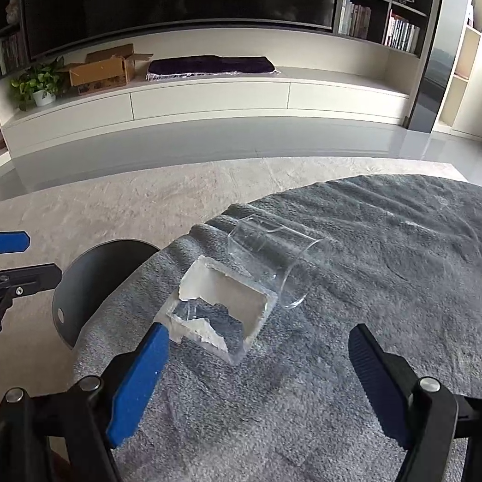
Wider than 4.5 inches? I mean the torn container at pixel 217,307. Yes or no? no
